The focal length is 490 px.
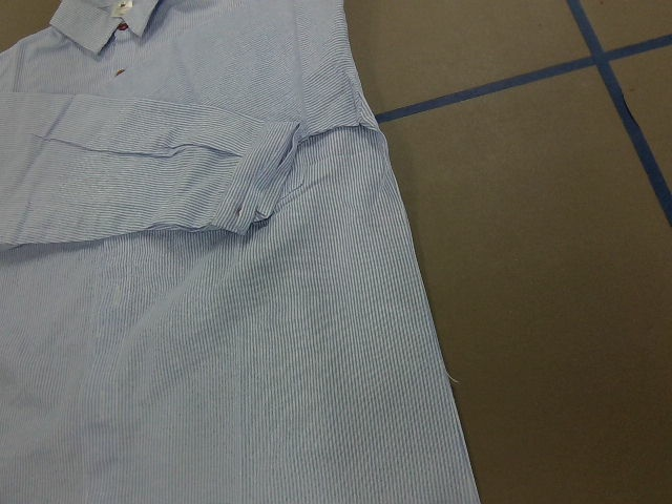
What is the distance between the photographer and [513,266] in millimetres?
358

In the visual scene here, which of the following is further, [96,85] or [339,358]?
[96,85]

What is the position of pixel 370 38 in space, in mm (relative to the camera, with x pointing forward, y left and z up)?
(467, -32, 204)

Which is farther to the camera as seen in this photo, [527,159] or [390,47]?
[390,47]

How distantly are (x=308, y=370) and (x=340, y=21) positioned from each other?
1.063 ft

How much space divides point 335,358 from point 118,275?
21.5cm

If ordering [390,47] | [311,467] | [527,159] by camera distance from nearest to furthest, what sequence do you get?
[311,467]
[527,159]
[390,47]

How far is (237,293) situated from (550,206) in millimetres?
253

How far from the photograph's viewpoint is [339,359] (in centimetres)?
36.1

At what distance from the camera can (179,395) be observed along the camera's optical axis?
380mm

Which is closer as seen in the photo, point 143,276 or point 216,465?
point 216,465

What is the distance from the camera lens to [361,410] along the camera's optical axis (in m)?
0.344

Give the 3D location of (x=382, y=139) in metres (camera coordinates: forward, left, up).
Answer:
(0.417, -0.039, 0.096)

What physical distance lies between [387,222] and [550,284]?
5.08 inches

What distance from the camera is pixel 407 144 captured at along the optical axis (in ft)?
1.363

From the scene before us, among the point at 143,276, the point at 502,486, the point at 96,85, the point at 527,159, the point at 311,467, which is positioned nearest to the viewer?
the point at 502,486

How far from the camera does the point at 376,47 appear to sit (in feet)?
1.513

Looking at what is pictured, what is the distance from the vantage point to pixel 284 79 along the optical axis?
0.476 m

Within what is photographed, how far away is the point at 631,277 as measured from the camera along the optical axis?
0.337m

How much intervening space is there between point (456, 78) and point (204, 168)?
0.239 meters

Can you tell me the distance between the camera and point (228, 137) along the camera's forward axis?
1.486 ft

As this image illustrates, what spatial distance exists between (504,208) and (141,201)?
32.2cm

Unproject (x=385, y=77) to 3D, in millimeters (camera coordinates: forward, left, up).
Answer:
(446, -45, 159)
